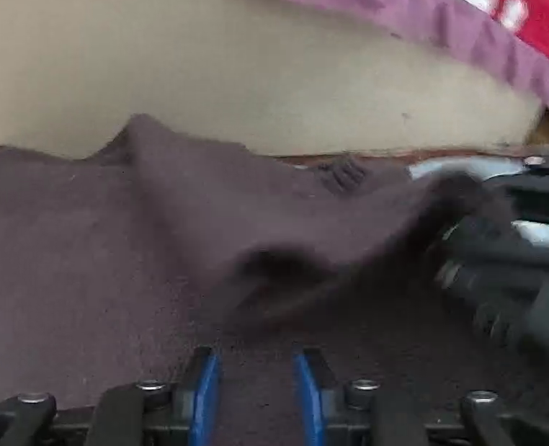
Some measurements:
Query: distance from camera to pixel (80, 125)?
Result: 346 millimetres
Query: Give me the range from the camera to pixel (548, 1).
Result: 446 millimetres
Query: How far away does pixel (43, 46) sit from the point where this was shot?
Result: 291 millimetres
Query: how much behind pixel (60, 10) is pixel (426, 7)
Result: 100 millimetres
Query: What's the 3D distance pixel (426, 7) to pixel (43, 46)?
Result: 279 millimetres
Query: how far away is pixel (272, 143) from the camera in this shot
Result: 451 millimetres
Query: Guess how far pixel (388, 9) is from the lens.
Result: 361 millimetres
